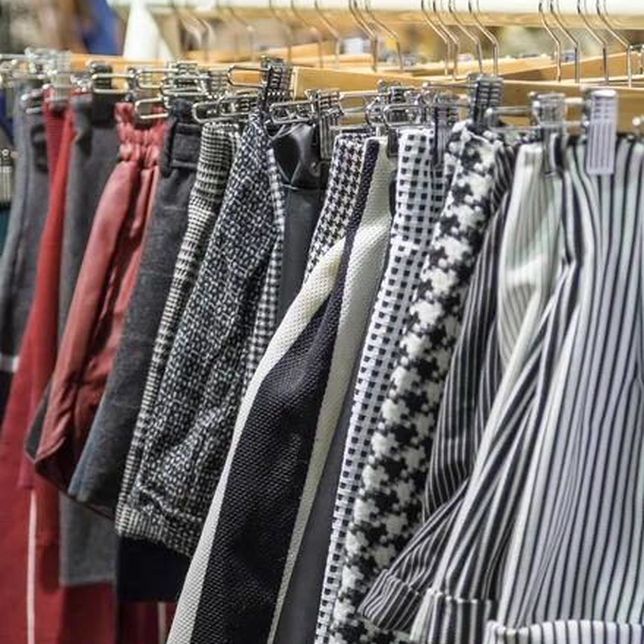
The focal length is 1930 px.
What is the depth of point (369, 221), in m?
1.511
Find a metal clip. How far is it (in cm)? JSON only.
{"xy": [599, 130], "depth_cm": 134.7}
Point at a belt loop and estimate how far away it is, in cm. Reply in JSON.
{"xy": [167, 145], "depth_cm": 179.5}
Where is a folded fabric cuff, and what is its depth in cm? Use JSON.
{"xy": [452, 622], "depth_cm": 135.6}
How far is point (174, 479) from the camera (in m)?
1.690
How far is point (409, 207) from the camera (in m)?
1.442
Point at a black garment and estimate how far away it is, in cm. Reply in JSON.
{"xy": [142, 318], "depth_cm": 181.3}
